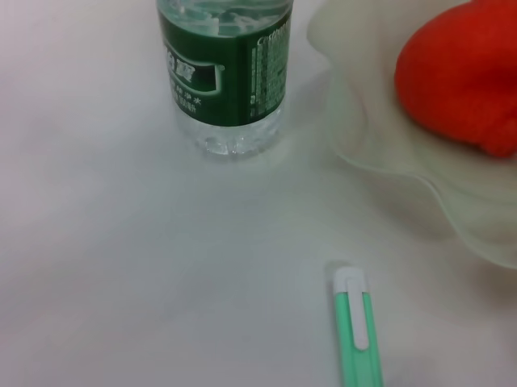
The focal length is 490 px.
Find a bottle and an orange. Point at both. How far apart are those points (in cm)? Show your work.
Bottle: pixel (227, 72), depth ≈ 21.2 cm
Orange: pixel (464, 76), depth ≈ 23.9 cm
Difference across the image ≈ 11.3 cm
Depth difference = 23.9 - 21.2 = 2.7 cm
Total distance = √(difference across the image² + depth difference²) = √(11.3² + 2.7²) = 11.6 cm
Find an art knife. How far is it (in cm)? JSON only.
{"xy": [355, 339], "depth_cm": 20.7}
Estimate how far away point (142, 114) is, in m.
0.28
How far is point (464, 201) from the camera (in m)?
0.25
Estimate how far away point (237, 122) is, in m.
0.24
